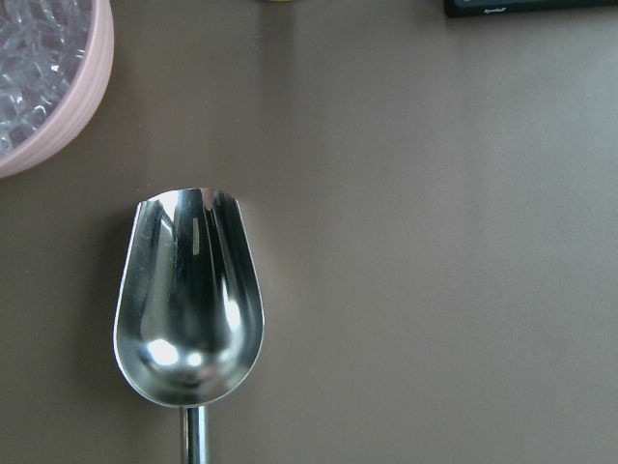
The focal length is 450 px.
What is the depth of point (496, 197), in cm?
33.1
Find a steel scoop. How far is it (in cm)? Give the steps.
Location: (188, 291)
Edge pixels: (175, 407), (212, 190)
Apparent span = √((212 − 175)² + (407 − 190)²) = 220 px
Physical span ≈ 14.4 cm
Distance = focal length × physical span ÷ apparent span = 450 × 14.4 ÷ 220 = 29.5 cm
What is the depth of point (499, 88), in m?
0.332
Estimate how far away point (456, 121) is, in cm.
33.1
